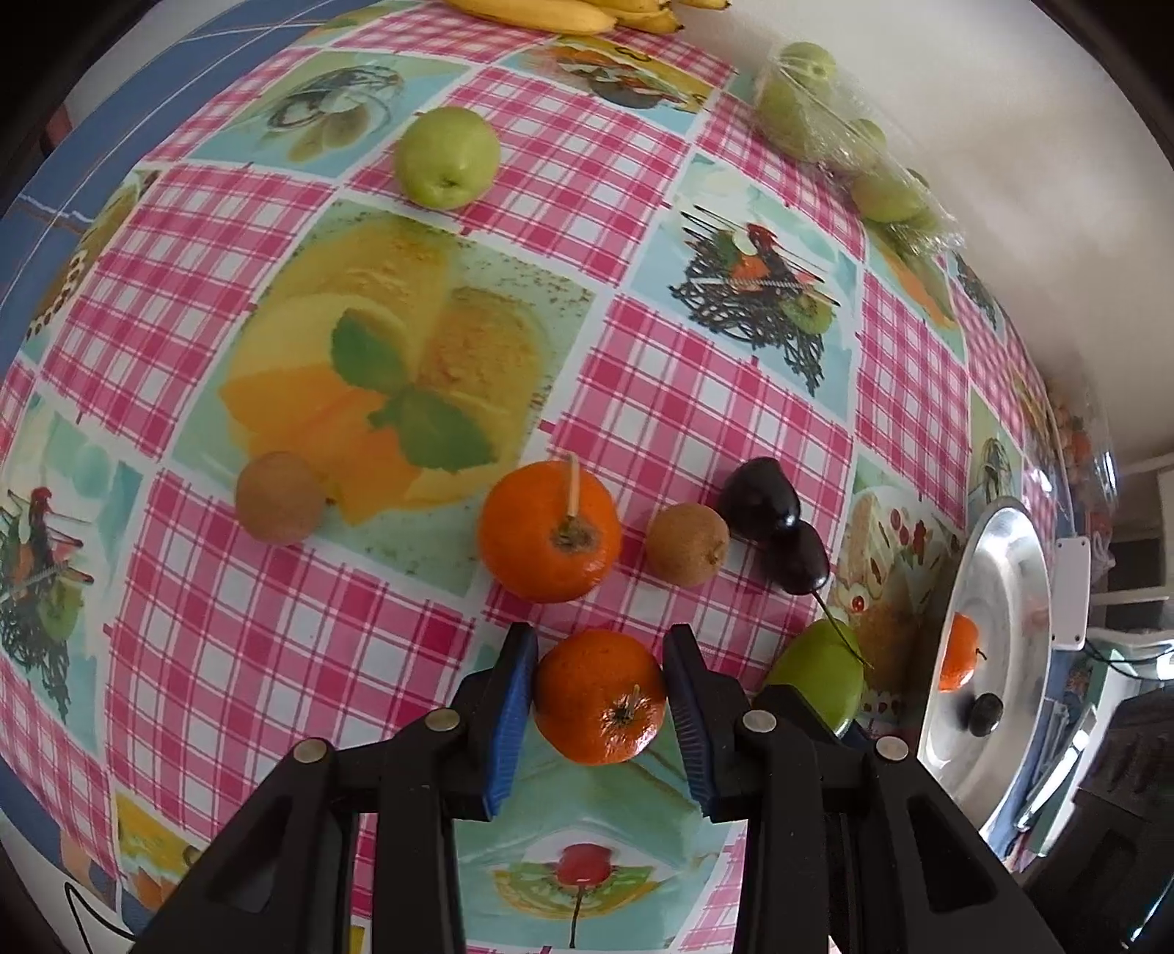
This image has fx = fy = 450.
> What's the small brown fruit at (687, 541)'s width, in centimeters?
I'd put it at 2.4 centimeters.
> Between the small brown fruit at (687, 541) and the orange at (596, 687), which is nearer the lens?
The orange is closest.
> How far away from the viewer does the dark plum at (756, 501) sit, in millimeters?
Around 137 millimeters.
